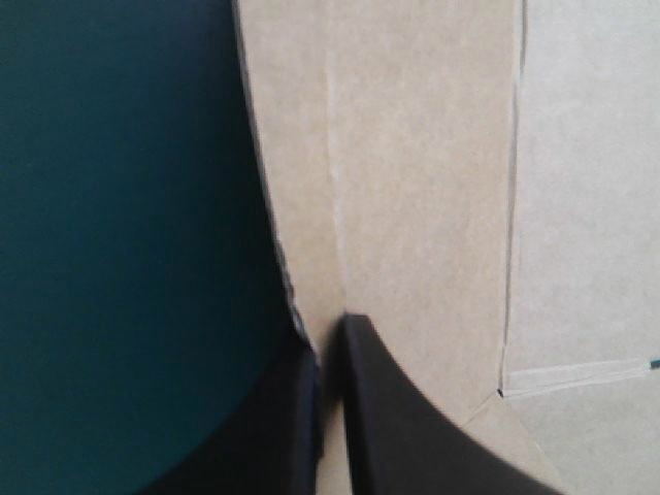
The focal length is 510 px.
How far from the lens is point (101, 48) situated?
131 mm

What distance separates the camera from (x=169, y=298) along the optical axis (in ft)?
0.508

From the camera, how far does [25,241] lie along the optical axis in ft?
0.472

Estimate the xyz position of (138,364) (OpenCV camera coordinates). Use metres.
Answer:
(-0.059, 0.045, 0.161)

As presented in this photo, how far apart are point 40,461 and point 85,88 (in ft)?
0.402

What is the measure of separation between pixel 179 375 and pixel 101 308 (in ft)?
0.108

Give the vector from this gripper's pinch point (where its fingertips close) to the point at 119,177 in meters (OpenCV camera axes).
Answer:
(-0.059, -0.044, 0.022)

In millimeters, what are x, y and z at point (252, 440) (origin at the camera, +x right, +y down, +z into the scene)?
(-10, 30, 71)

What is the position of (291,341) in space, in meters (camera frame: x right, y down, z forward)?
(-0.007, 0.025, 0.104)

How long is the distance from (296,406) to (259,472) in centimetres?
1.8

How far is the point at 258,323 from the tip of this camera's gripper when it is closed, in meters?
0.048

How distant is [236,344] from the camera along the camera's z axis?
164mm

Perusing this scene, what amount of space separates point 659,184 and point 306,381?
162mm

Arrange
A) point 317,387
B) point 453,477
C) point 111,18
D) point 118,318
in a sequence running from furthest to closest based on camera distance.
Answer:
1. point 118,318
2. point 111,18
3. point 317,387
4. point 453,477

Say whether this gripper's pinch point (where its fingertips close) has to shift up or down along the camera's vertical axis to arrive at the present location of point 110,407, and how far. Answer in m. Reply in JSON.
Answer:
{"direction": "down", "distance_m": 0.028}

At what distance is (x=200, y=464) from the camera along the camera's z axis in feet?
0.214

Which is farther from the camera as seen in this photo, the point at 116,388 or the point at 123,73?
the point at 116,388

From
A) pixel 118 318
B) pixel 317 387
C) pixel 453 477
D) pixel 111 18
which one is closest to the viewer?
pixel 453 477

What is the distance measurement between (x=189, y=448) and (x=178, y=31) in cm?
13.3

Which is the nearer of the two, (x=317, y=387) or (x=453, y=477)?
(x=453, y=477)

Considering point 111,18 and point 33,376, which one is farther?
point 33,376

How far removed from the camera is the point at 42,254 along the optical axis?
0.478 feet

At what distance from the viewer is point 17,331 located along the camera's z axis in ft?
0.499

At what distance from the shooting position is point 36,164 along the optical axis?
0.138 m

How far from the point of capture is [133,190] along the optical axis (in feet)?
0.470

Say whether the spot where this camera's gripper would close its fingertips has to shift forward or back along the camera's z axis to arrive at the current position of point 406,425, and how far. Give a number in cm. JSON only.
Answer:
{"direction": "back", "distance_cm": 4.6}

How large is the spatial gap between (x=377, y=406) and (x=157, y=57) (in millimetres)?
104
